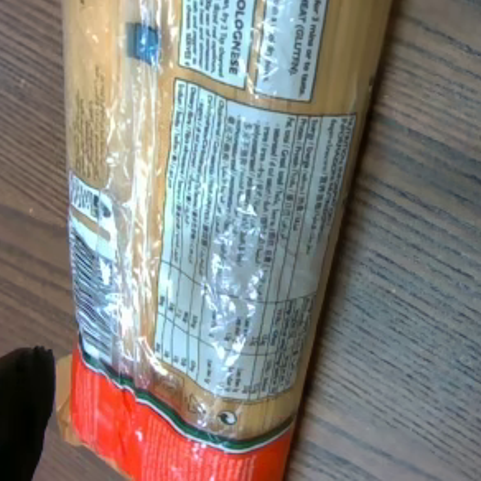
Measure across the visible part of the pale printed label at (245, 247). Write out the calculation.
Real span ≈ 4.1 cm
Opposite edges: (164, 231), (324, 263)
Apparent span = sqrt((324 - 164)^2 + (263 - 231)^2) = 163 px
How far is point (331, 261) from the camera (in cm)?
14.4
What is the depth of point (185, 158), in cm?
12.4
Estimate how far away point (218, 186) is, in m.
0.12
